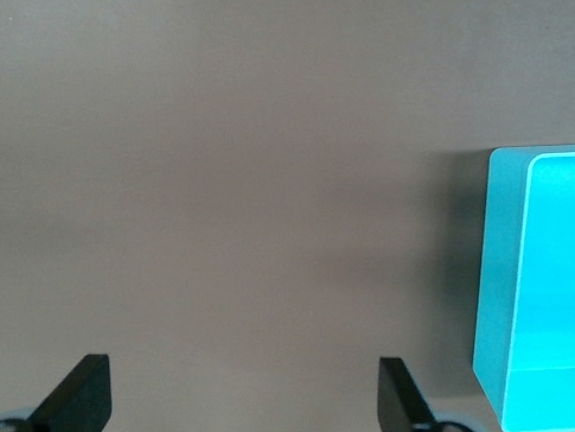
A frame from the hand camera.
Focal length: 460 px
- Estimate depth: the box at (502, 270).
- 0.511 m.
- Guess how far point (33, 239) is from the lens.
- 0.544 m.
- Quick check: how far is the box at (502, 270) from point (263, 100)?
- 0.324 m.
